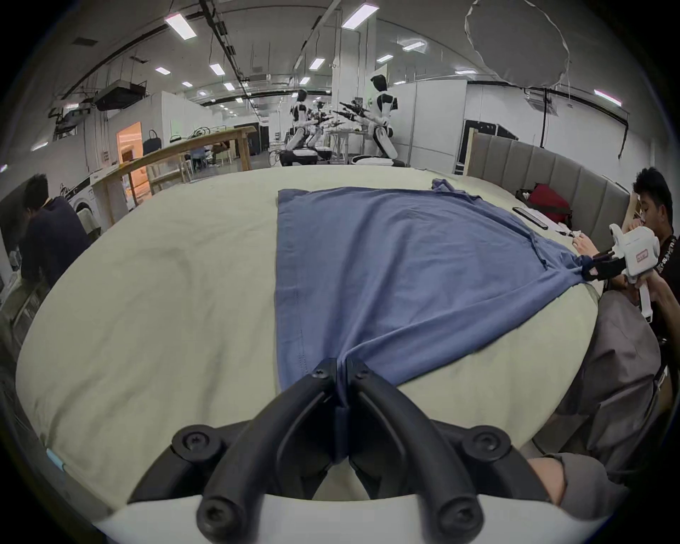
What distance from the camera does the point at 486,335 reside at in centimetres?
13.8

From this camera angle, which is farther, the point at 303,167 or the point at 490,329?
the point at 303,167

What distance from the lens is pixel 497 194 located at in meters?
0.75

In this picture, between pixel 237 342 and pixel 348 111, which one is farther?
pixel 348 111

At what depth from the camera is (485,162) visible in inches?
38.09

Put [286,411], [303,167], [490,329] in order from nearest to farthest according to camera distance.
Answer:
[286,411]
[490,329]
[303,167]

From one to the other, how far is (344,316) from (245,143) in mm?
2022

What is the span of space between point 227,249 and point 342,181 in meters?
0.46

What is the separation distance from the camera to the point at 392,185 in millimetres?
582

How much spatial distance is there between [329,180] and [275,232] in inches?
15.61

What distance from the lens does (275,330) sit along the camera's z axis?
6.10 inches

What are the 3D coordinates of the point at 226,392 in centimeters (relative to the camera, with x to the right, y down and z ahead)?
(-7.9, 8.3, 10.8)

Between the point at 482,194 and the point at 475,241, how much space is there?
65.8 centimetres

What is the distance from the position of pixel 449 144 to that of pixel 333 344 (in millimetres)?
3265

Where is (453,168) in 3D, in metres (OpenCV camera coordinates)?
(1.642, -1.510, 2.371)

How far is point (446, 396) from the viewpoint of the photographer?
112 millimetres

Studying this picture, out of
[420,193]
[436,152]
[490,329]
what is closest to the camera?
[490,329]

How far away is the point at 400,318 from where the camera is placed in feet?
0.52

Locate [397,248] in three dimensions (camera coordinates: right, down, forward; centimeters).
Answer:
(7.2, -3.1, 24.7)

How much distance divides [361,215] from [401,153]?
12.295ft

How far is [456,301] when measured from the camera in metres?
0.17

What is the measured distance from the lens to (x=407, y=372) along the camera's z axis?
0.12 metres

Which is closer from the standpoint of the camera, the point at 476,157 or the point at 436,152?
the point at 476,157
